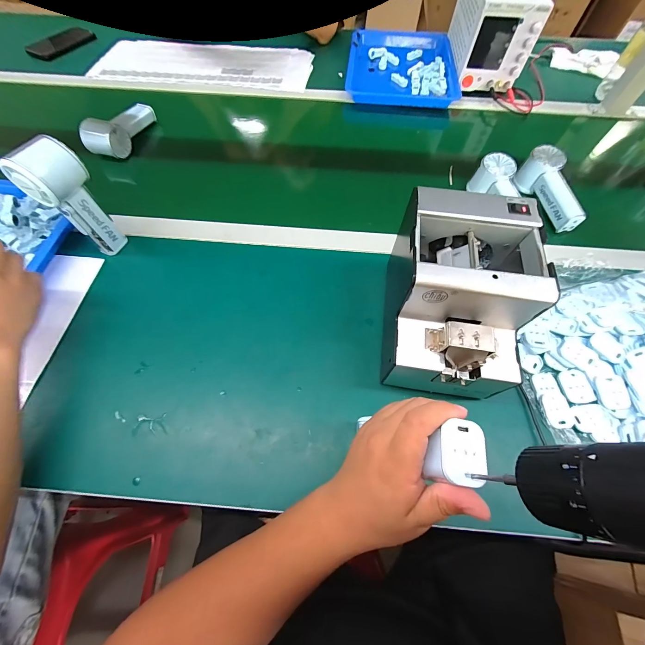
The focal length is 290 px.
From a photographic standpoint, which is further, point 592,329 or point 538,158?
point 538,158

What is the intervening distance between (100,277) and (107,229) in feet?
0.234

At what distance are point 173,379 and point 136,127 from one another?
54.6 centimetres

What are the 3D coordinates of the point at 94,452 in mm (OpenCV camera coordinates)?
(-253, 144, 320)

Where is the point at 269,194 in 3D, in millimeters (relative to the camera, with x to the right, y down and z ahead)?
(-199, -475, 1076)

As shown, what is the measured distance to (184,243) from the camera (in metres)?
0.470

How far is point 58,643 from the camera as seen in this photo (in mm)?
493

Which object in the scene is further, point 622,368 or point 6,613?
point 6,613

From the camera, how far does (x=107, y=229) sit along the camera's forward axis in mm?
427

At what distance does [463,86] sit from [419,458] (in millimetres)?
857

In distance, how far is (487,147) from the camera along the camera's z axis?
778mm

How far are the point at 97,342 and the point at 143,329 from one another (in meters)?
0.058

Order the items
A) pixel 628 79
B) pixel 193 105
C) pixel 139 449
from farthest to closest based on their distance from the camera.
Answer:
pixel 193 105 > pixel 628 79 > pixel 139 449

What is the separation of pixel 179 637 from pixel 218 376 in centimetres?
22.3

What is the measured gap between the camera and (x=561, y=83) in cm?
75.5

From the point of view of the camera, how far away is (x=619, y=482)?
100mm

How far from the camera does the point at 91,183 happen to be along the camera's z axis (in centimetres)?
54.8

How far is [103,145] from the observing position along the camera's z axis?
0.531 metres

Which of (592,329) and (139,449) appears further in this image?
(592,329)

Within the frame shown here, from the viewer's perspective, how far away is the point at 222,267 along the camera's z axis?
0.453 metres

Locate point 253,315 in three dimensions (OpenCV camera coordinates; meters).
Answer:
(-0.098, -0.010, 0.409)

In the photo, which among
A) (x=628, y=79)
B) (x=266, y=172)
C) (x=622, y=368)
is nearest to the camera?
(x=622, y=368)

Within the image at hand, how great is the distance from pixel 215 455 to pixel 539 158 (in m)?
0.676
